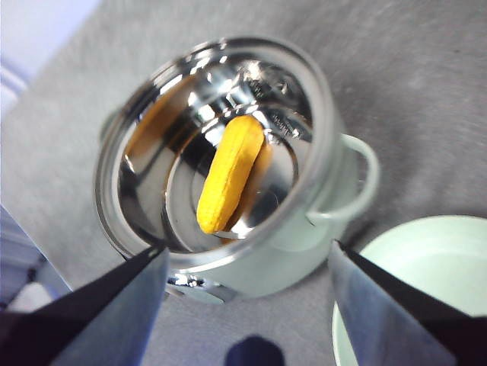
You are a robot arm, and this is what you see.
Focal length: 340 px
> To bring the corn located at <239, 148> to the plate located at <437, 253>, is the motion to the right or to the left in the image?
right
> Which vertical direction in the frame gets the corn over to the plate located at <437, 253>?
down
